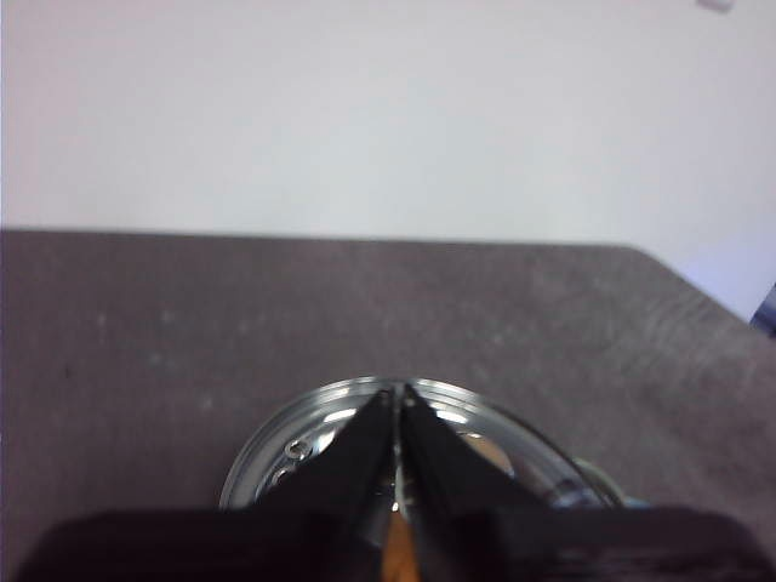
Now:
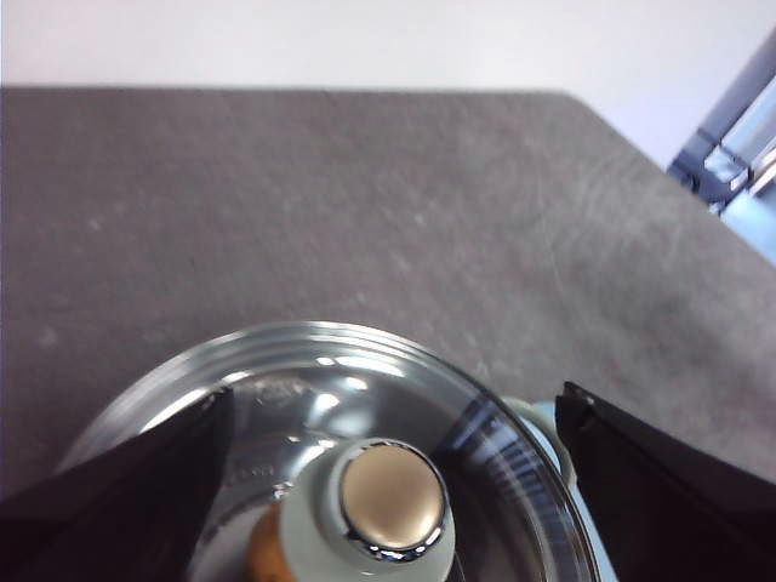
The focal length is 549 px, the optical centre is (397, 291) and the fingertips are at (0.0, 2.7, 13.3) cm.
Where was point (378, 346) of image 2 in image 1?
[464, 405]
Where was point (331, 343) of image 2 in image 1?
[426, 399]
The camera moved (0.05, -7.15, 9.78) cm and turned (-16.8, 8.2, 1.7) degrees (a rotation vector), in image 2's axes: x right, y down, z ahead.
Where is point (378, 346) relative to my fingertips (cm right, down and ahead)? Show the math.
Same point in image 1: (464, 405)
Lens distortion: small
With the camera's turn undone = (464, 405) rotated by (16.8, -8.2, -1.7) degrees = (385, 241)
Shift in y = 241 − 346 = -105 px
Pixels from centre = 241 − 291 = -50 px
Depth = (focal length × move down − pixels from centre × move ahead) / shift = (549 × (-7.15) − (-50) × 9.78) / (-105) = (-3925.35 − (-489)) / (-105) = -3436.35 / (-105) = 32.7 cm
Right of the camera = (x − centre x) × depth / focal length = (378 − 397) × 32.7 / 549 = -1.1 cm
Down from the camera = (y − centre y) × depth / focal length = (346 − 291) × 32.7 / 549 = 3.3 cm
From the fingertips = (right, down, depth) − fingertips = (-1.1, 3.3, 32.7) − (0.0, 2.7, 13.3) = (-1.1, 0.6, 19.4) cm
Between the fingers? no
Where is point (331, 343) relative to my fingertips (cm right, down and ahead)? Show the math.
Same point in image 1: (426, 399)
Lens distortion: small
With the camera's turn undone = (426, 399) rotated by (16.8, -8.2, -1.7) degrees = (348, 237)
Shift in y = 237 − 343 = -106 px
Pixels from centre = 237 − 291 = -54 px
Depth = (focal length × move down − pixels from centre × move ahead) / shift = (549 × (-7.15) − (-54) × 9.78) / (-106) = (-3925.35 − (-528.12)) / (-106) = -3397.23 / (-106) = 32.0 cm
Right of the camera = (x − centre x) × depth / focal length = (331 − 397) × 32.0 / 549 = -3.8 cm
Down from the camera = (y − centre y) × depth / focal length = (343 − 291) × 32.0 / 549 = 3.0 cm
From the fingertips = (right, down, depth) − fingertips = (-3.8, 3.0, 32.0) − (0.0, 2.7, 13.3) = (-3.8, 0.3, 18.7) cm
Between the fingers? no
